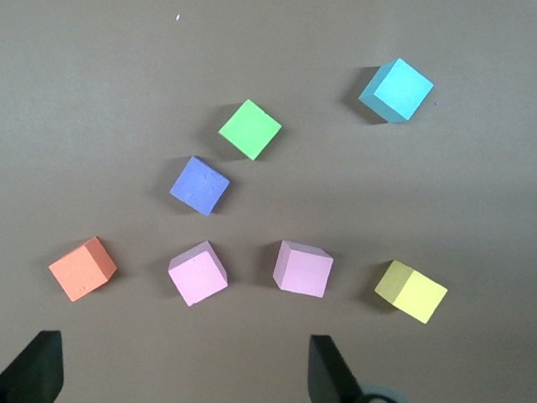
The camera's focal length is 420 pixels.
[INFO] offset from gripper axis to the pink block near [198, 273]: left: 0.4in and down: 3.2in
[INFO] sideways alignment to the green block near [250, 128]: right: 2.4in
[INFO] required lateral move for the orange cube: left
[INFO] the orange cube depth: 22.7in
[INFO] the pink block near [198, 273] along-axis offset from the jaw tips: 16.3in
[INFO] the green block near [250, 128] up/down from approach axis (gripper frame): up: 4.7in
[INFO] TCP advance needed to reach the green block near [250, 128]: 16.2in
